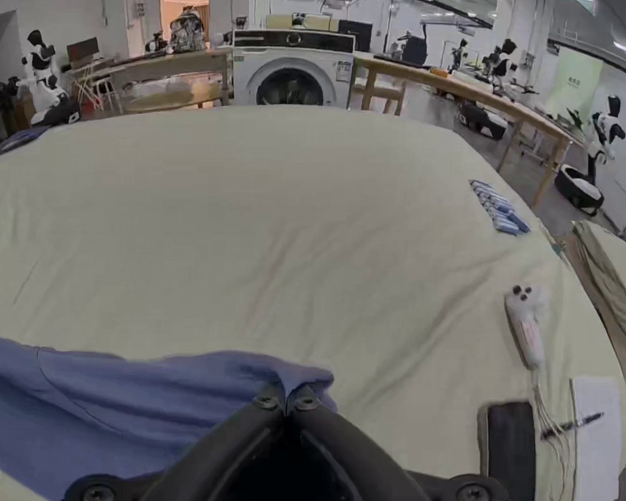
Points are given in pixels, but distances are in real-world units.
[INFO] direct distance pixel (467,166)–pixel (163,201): 775mm
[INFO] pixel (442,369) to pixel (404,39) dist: 2114mm
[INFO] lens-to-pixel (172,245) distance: 351mm
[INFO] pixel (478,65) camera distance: 4460mm
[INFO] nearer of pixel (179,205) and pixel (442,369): pixel (442,369)
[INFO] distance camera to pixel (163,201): 418mm
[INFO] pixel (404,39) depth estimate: 1504mm
